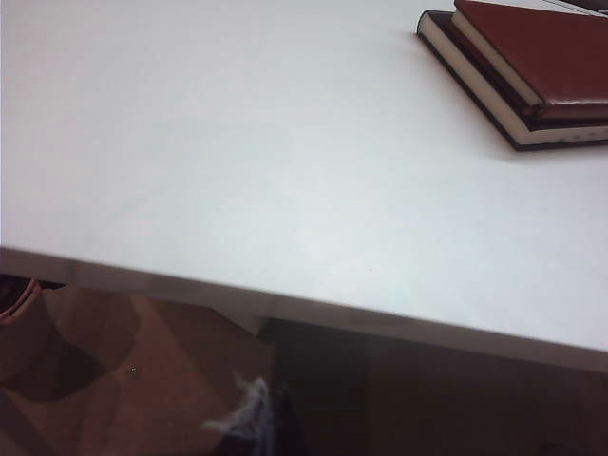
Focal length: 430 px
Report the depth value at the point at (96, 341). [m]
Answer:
approximately 0.897 meters
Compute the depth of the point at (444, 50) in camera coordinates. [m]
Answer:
approximately 0.406 meters
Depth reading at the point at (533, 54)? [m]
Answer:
approximately 0.364 meters
